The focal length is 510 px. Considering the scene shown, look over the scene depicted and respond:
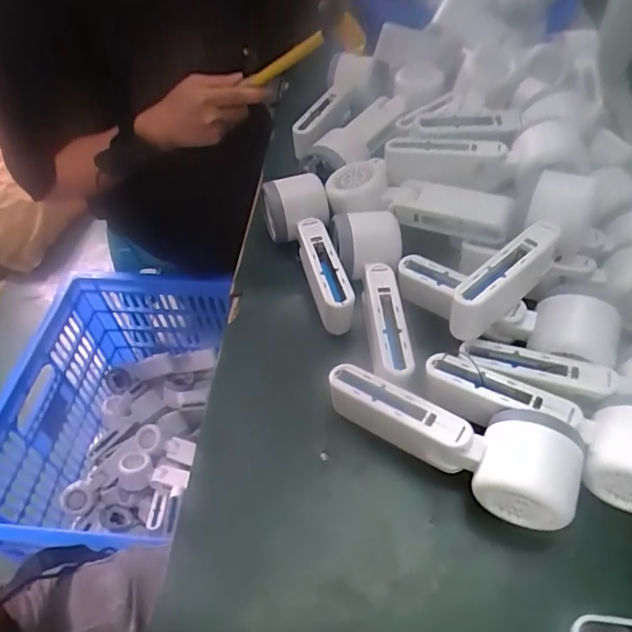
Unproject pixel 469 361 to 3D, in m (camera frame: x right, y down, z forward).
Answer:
(0.108, 0.032, 0.360)

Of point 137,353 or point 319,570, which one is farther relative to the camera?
point 137,353

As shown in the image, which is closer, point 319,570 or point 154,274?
point 319,570

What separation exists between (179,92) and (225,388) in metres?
0.318

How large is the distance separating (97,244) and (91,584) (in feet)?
3.513

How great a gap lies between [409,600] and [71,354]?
769mm

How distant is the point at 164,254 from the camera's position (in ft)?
2.879

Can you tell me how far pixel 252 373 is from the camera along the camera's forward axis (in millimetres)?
404

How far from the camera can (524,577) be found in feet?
1.019

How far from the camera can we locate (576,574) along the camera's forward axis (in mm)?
312

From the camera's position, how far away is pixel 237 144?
0.608 meters

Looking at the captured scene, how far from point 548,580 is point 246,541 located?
187 millimetres

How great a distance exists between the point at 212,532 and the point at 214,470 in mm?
39

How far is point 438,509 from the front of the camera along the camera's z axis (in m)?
0.338

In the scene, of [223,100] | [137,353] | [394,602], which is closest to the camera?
[394,602]

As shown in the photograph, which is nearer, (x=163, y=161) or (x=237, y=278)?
(x=237, y=278)

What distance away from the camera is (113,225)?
0.815 m

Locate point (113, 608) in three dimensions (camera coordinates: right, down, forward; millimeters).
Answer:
(-168, 244, 427)

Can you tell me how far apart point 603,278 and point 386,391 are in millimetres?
199

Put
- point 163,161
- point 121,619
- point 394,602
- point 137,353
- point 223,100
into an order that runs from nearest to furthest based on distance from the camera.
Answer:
point 394,602 < point 121,619 < point 223,100 < point 163,161 < point 137,353

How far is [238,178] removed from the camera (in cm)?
66.6

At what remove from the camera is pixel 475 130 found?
453mm

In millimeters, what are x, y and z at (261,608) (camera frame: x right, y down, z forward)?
(-33, 178, 311)
